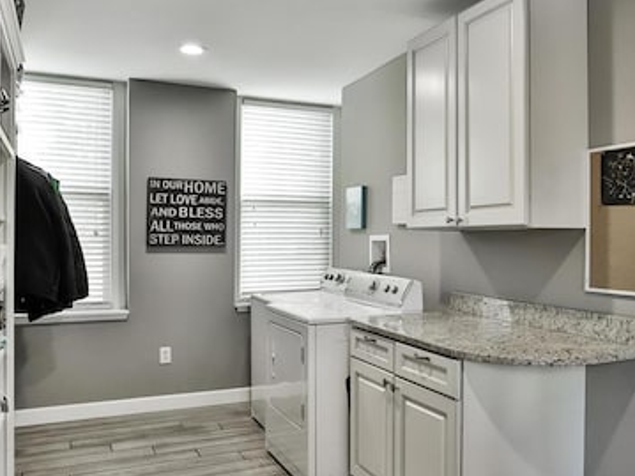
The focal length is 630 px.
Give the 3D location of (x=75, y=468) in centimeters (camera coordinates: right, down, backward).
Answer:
(-137, 132, -381)

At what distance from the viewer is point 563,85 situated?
2.48m

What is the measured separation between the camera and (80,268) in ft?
12.4

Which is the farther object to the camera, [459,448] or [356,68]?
[356,68]

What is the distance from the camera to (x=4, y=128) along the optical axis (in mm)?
2781

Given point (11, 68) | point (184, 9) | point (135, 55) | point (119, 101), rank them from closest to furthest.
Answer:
point (11, 68)
point (184, 9)
point (135, 55)
point (119, 101)

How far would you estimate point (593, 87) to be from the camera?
2.49 m

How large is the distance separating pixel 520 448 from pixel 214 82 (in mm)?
3544

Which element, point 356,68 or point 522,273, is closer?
point 522,273

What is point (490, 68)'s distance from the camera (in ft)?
8.53

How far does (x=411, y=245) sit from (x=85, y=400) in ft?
8.64

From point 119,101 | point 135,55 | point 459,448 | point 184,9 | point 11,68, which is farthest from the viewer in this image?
point 119,101

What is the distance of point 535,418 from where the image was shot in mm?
2393

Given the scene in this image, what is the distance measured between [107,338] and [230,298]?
940 millimetres

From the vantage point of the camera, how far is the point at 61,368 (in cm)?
473

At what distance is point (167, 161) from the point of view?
4.96m

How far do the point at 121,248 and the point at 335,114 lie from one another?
2118mm

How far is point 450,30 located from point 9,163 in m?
2.03

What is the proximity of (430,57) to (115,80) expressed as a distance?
9.06 ft

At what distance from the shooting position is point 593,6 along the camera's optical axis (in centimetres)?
249

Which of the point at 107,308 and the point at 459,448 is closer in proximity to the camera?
the point at 459,448

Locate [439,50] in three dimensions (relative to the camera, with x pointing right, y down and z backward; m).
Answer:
(0.59, -0.90, -2.98)

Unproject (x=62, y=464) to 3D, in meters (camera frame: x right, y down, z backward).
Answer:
(-1.47, 1.32, -3.87)
